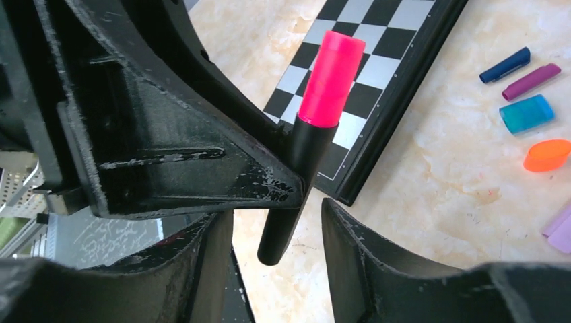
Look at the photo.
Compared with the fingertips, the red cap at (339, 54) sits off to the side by 2.2 cm right.
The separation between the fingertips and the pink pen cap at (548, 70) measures 27.1 cm.
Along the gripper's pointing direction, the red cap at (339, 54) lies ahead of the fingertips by 0.8 cm.
